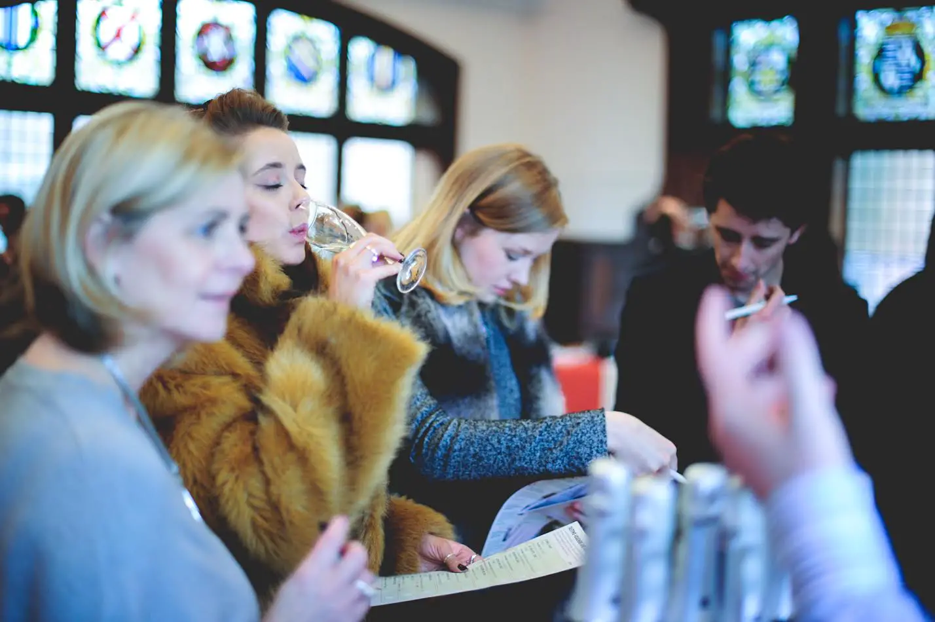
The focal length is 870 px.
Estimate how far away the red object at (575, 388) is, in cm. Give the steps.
Edge pixels: (579, 362), (579, 411)
Physical span ≈ 25.7 cm
Span in the image = 411 − 362 = 49 px
Distance = focal length × physical span ÷ span in the image = 870 × 25.7 ÷ 49 = 456.3 cm
